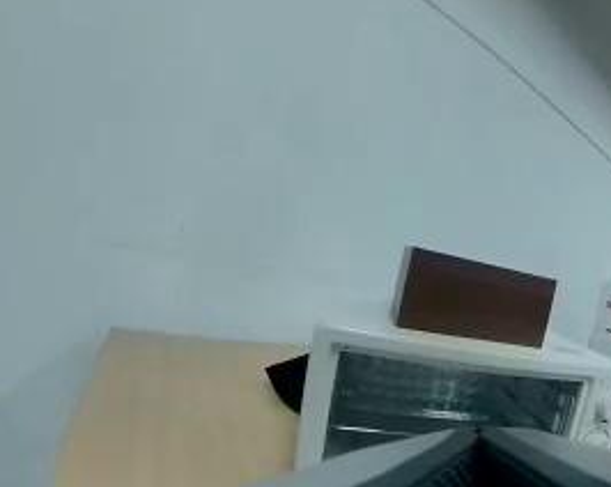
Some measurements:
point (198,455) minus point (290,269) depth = -0.66 metres
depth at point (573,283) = 1.69 metres
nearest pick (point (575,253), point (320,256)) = point (320,256)
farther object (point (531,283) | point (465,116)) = point (465,116)
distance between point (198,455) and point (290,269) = 0.72 metres
